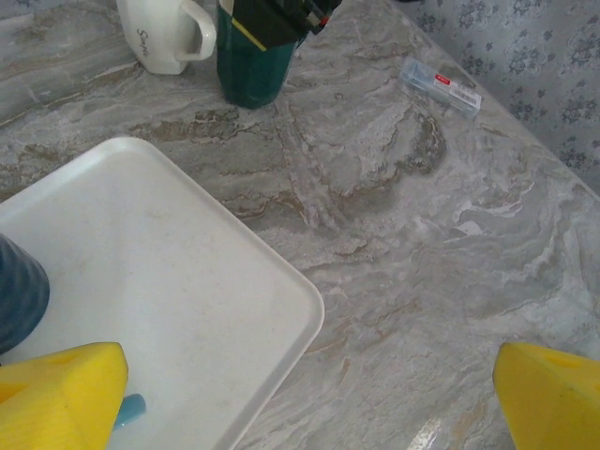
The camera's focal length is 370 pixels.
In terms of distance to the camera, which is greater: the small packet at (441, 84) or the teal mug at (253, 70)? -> The small packet sits farther back.
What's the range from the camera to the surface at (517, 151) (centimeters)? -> About 53.2 centimeters from the camera.
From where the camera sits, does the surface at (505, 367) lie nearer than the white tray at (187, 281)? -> yep
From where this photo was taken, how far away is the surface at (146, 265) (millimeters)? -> Around 320 millimeters.
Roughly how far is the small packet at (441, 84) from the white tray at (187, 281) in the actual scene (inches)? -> 17.1 inches
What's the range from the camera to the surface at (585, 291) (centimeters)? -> 45.2 centimeters or so.
